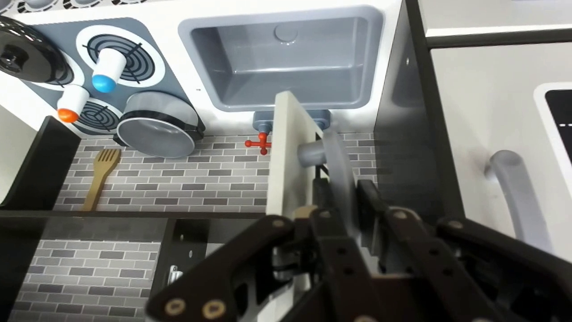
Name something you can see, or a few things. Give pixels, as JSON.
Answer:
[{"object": "box-shaped grey sink", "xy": [286, 85]}]

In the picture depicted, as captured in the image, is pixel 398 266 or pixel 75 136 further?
pixel 75 136

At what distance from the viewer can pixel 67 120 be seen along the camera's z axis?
0.518 metres

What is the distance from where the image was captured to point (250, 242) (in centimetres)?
10.9

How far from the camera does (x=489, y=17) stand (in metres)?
0.318

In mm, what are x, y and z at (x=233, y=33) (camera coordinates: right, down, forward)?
(-81, -203, 516)

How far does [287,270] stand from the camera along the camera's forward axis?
12.1 cm

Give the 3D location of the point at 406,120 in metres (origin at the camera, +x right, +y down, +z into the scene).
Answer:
(0.130, -0.045, 0.352)

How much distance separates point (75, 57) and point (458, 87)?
50.7 centimetres

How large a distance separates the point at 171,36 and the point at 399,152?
332mm

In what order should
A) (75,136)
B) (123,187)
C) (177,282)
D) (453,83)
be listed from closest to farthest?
(177,282) → (453,83) → (123,187) → (75,136)

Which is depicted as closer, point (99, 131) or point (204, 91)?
point (204, 91)

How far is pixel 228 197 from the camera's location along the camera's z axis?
0.560 metres

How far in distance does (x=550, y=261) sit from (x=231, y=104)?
504 millimetres

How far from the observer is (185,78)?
0.509 metres

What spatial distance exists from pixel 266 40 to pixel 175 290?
19.51 inches

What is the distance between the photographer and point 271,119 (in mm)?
541

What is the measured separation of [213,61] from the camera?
50.8 centimetres
